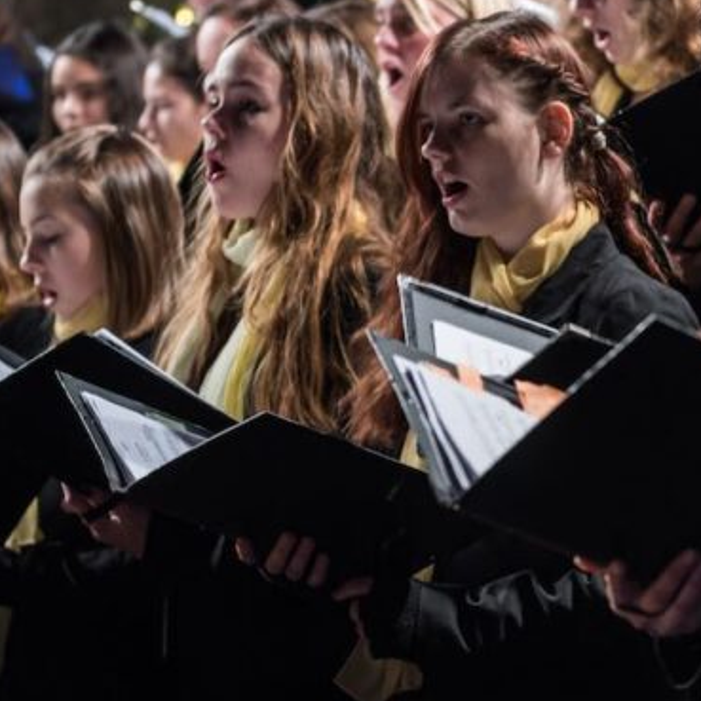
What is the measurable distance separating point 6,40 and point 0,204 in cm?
476

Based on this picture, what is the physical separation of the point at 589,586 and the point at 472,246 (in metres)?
0.78

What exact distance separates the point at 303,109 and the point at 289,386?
0.51 meters

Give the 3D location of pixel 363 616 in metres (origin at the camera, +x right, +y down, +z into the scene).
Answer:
(0.01, 0.27, 5.52)

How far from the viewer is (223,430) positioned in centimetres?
541

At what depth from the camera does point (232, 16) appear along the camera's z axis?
8964mm

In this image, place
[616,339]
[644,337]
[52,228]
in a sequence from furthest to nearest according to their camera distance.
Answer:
[52,228] > [616,339] > [644,337]

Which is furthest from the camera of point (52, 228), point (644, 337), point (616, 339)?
point (52, 228)

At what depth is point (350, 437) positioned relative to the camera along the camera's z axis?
6197 millimetres

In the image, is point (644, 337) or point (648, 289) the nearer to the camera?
point (644, 337)

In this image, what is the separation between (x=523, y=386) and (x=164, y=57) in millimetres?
5357

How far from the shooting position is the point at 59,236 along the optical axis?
25.3ft

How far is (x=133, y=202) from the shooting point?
7.78 meters

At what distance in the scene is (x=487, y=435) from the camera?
14.7ft

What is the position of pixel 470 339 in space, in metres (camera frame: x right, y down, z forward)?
(0.11, -0.01, 5.15)

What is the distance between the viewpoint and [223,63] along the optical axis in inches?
278

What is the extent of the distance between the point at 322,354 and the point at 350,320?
0.24 feet

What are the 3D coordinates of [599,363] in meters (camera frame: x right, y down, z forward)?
(0.19, 0.01, 4.15)

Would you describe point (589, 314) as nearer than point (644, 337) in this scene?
No

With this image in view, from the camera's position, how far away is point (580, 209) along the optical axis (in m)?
6.03

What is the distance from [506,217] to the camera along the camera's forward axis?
599 cm

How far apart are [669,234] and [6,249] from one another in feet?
6.07

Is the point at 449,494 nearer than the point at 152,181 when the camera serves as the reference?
Yes
